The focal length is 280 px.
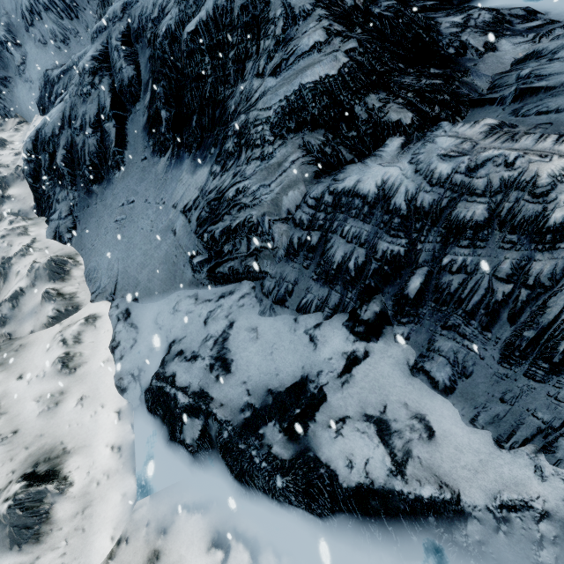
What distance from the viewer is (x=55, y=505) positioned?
12.5 feet

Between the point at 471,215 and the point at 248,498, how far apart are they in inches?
160

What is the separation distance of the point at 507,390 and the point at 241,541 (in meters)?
3.31

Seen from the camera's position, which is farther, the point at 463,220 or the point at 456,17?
the point at 456,17

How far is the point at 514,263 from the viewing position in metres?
2.66

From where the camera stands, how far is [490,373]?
2797mm

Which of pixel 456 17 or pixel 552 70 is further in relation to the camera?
pixel 456 17

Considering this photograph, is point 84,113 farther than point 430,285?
Yes

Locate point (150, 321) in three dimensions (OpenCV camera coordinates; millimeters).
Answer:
(-2568, 764, 5496)

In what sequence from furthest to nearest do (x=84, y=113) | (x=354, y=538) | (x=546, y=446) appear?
(x=84, y=113)
(x=354, y=538)
(x=546, y=446)

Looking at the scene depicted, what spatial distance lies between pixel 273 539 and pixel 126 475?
2.36m

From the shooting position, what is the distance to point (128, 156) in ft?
23.8

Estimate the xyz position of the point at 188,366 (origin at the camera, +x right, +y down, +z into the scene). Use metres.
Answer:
(-1.41, 1.27, 4.25)

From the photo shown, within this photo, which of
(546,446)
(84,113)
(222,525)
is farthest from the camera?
(84,113)

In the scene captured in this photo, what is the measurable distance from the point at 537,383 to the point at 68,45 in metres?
24.3

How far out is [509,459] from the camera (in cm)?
256

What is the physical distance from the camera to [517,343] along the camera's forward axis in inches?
104

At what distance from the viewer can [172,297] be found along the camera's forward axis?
5.52 m

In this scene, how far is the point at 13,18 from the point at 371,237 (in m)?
25.3

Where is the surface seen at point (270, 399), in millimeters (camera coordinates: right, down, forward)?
(-148, 1465, 3512)

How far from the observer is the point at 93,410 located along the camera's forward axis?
15.5 feet

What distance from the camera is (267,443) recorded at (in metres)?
3.02

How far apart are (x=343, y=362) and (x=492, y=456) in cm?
160
